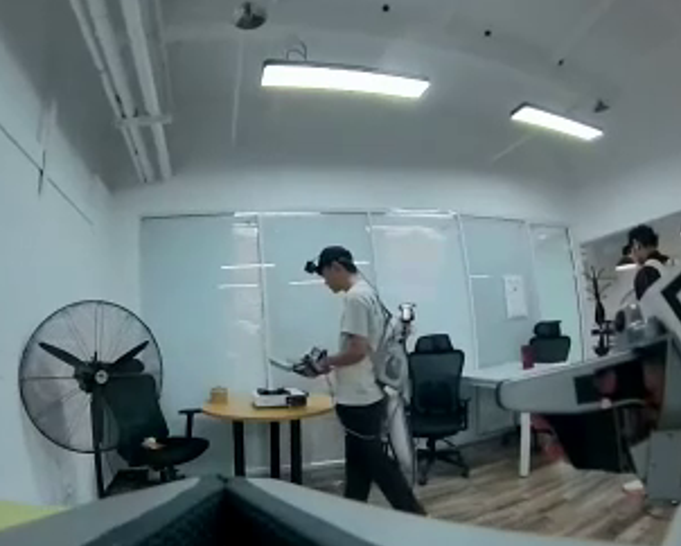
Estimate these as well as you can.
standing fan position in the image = (91, 375)
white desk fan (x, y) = white desk fan not visible
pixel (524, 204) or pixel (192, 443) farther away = pixel (524, 204)
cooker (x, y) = can't see any cooker
